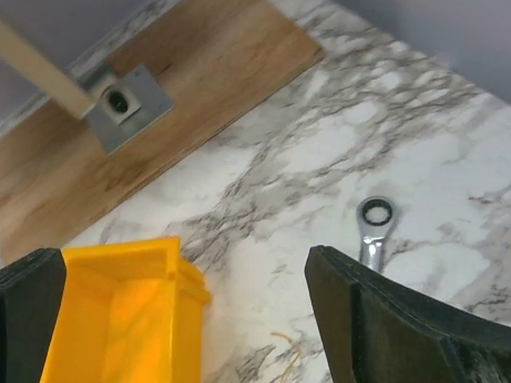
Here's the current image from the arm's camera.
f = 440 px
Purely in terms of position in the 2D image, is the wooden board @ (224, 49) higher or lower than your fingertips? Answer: higher
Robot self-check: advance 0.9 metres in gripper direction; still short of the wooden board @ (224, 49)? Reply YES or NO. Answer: NO
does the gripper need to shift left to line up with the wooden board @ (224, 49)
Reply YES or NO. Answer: NO
